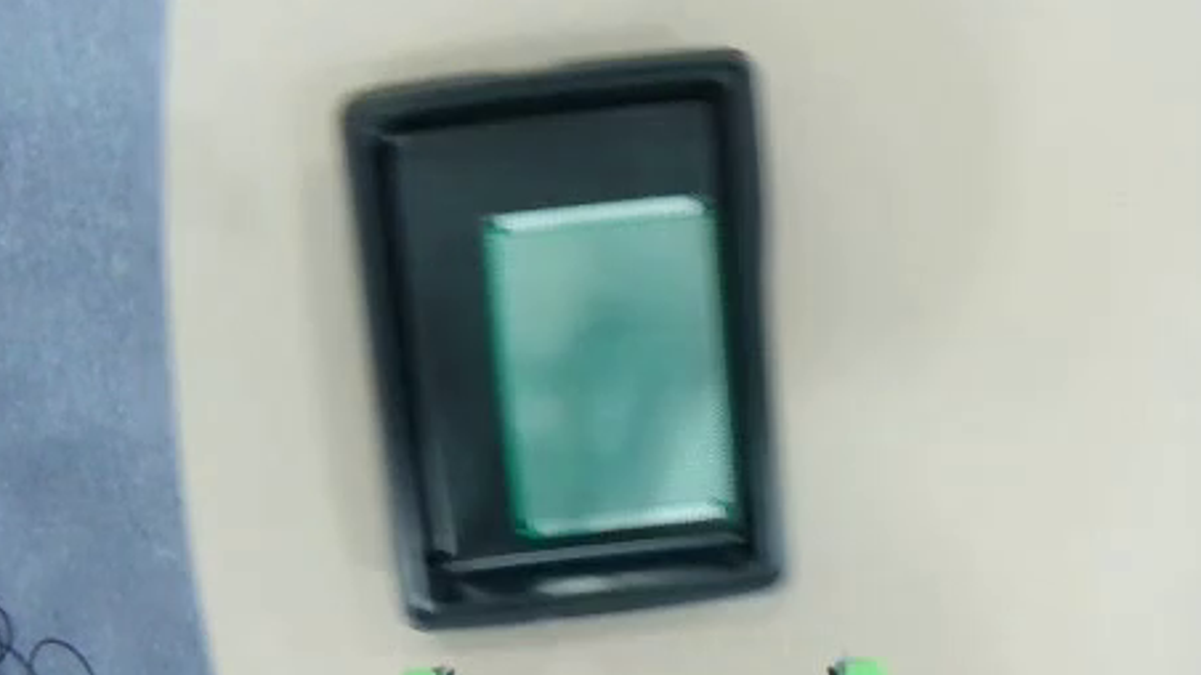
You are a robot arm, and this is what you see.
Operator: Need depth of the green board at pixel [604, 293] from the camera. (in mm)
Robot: 338 millimetres
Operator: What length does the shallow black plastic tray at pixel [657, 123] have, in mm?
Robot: 186 millimetres
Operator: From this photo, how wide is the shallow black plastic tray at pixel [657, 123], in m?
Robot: 0.130 metres
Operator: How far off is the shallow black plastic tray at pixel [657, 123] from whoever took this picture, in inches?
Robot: 12.8 inches
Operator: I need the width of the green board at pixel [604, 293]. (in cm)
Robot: 8.2 centimetres
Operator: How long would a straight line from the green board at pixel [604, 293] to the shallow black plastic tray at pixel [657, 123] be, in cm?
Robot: 6.3 centimetres
